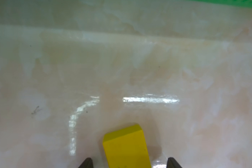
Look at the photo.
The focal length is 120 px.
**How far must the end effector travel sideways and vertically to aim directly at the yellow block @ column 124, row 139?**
left 0.2 inches; up 0.9 inches

